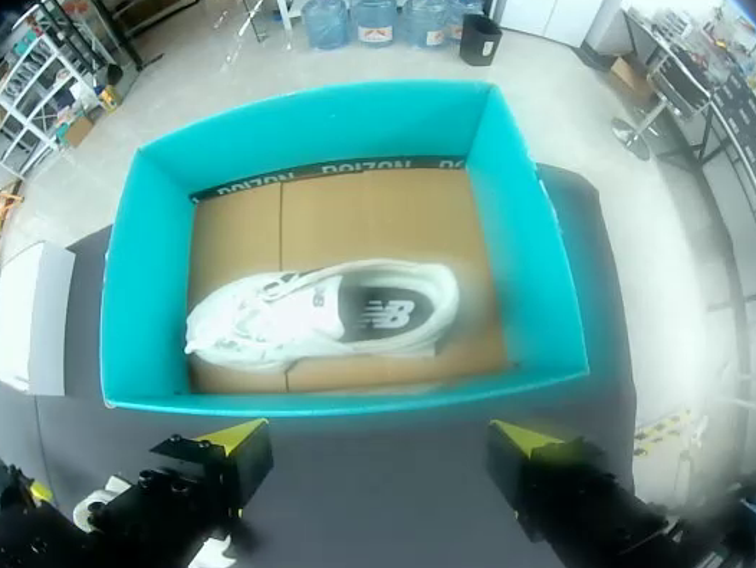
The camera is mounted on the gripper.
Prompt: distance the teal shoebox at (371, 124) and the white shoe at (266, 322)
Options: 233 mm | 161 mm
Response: 233 mm

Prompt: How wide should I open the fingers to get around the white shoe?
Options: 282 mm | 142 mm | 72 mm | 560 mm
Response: 72 mm

